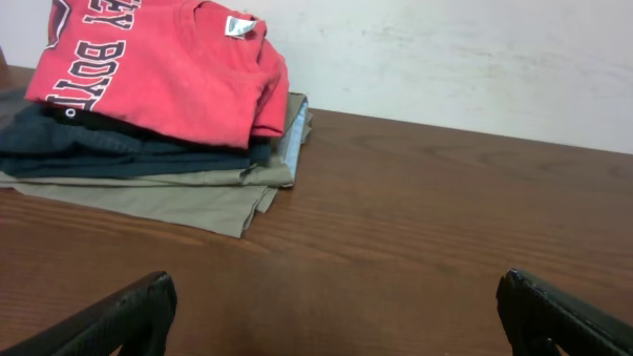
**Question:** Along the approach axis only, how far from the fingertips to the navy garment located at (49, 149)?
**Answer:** Approx. 0.227 meters.

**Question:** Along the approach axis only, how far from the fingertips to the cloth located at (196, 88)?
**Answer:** Approx. 0.264 meters.

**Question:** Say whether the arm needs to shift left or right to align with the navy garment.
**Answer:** Left.

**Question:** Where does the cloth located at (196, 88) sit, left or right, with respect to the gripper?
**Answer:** Left.

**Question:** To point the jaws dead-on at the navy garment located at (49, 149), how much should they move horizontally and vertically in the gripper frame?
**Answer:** Left: 0.277 meters, down: 0.055 meters.

